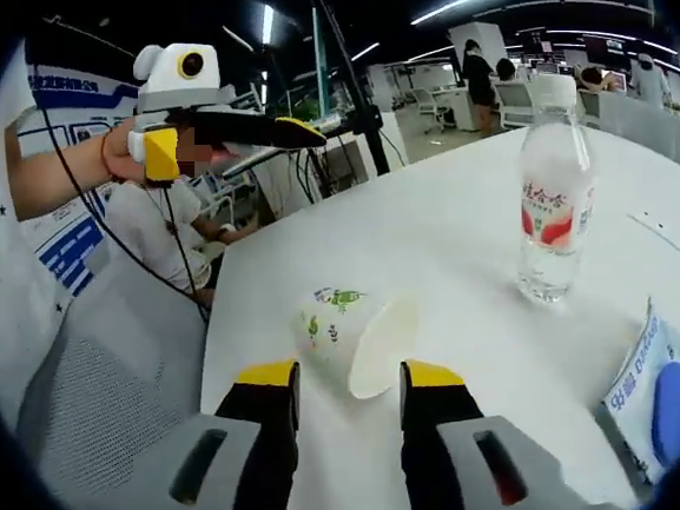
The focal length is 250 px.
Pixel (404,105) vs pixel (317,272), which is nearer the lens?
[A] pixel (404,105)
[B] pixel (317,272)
B
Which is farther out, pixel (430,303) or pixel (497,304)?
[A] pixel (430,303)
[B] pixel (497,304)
A
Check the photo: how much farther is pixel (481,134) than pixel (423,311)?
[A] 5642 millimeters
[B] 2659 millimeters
B
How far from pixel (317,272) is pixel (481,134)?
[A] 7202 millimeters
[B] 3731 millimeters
B
